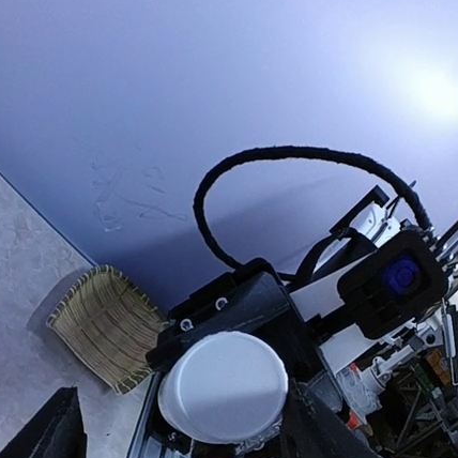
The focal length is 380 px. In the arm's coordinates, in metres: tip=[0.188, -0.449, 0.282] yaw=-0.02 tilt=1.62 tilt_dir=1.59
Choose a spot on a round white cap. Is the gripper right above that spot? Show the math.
Round white cap: at (224, 393)
Going straight down, the gripper lands at: (181, 403)
Offset right in the image ≈ 0.002 m
Offset up in the image ≈ -0.005 m (measured in the arm's xy plane; from this camera angle, the point appears above the landing spot)
Image right, in the arm's axes = (cos(yaw), sin(yaw)) = (cos(-0.02), sin(-0.02)) = (1.000, -0.020)
Image up, in the arm's axes = (-sin(yaw), cos(yaw)) = (0.020, 1.000)
Move = offset right × image right + offset up × image up = 0.002 × (1.000, -0.020) + (-0.005) × (0.020, 1.000) = (0.002, -0.005) m
Target = tip + move = (0.188, -0.449) + (0.002, -0.005) = (0.190, -0.454) m
Distance to move = √(0.002² + (-0.005)²) = 0.005 m
Lined up (within 0.02 m)? 0.005 < 0.02, so yes
